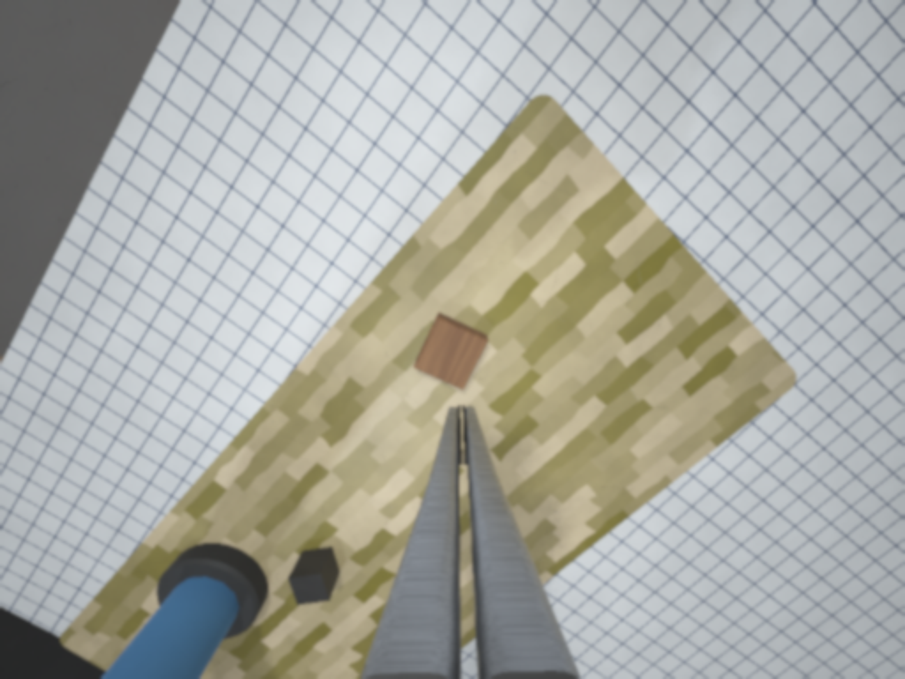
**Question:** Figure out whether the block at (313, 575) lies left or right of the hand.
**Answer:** Easy: left.

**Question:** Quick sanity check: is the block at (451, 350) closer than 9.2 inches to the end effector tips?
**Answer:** yep

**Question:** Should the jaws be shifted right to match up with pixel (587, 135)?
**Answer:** yep

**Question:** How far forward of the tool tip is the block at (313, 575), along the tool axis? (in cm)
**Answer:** About 10.2 centimetres, forward only.

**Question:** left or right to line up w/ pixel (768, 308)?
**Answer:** Hmm, right.

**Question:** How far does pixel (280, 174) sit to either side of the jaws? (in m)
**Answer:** Should be 0.124 metres left.

